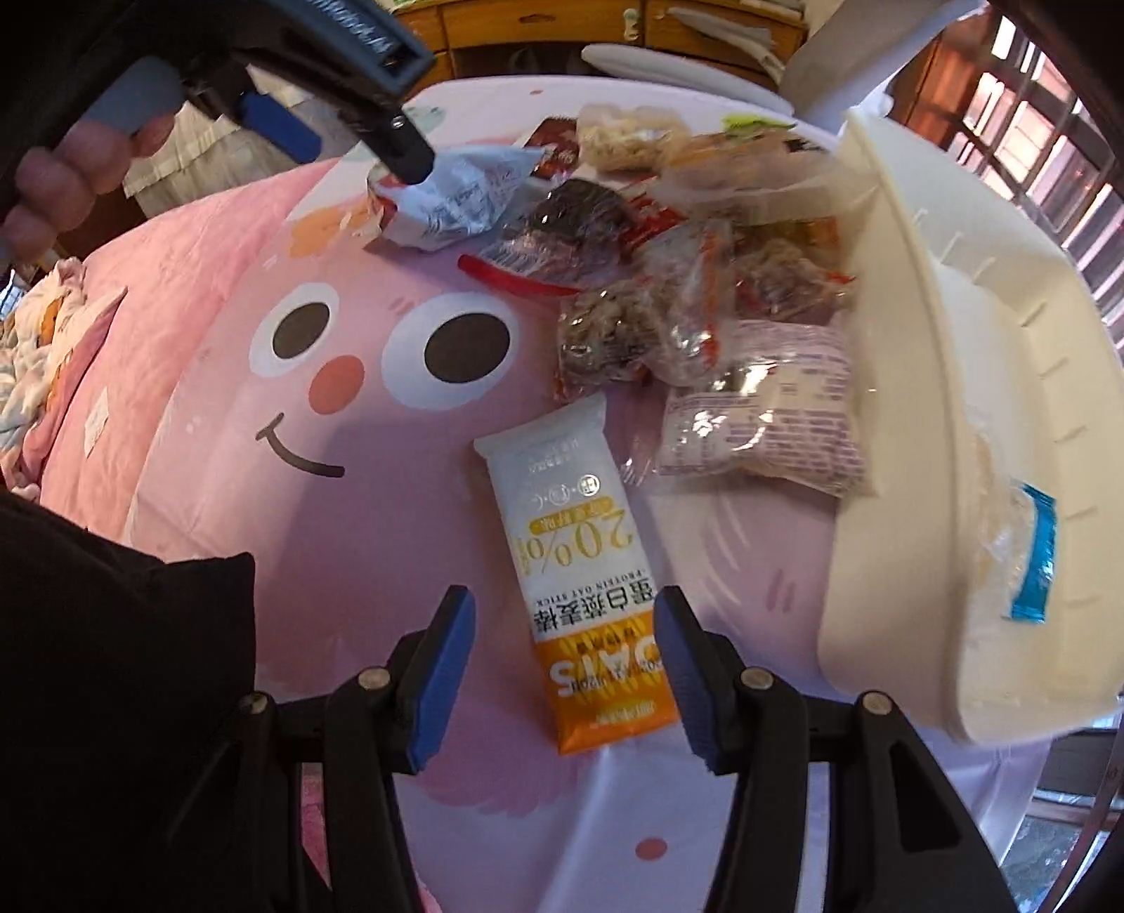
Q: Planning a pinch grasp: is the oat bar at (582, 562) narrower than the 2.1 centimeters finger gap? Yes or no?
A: No
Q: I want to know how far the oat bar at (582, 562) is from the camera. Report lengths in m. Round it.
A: 0.14 meters
